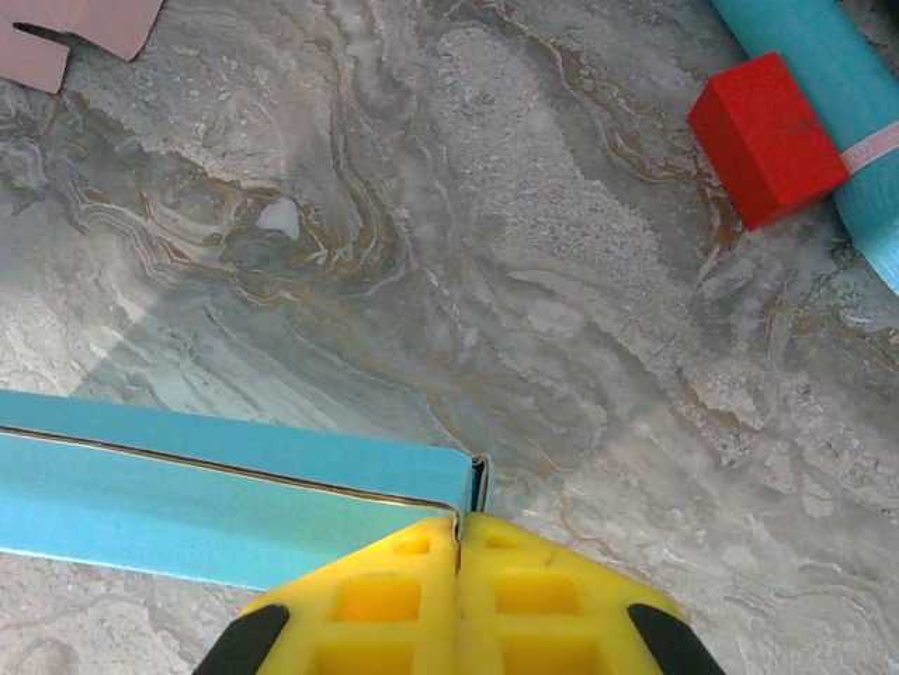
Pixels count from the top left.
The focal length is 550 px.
**Question:** Does moving the teal roll to the image centre require decreasing its x-coordinate? Format: JSON
**Answer:** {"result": "yes"}

**Question:** To drag the teal roll away from the centre of the photo, which way should it be pulled, right or left? Format: JSON
**Answer:** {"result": "right"}

**Question:** Should the camera pan left to bring the small red block at pixel (769, 138) to the centre of the shot? Format: JSON
**Answer:** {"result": "no"}

**Question:** I want to add a text label beside the small red block at pixel (769, 138) on its side facing the gripper. Should it go to the right or left of the small red block at pixel (769, 138)? Format: JSON
**Answer:** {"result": "left"}

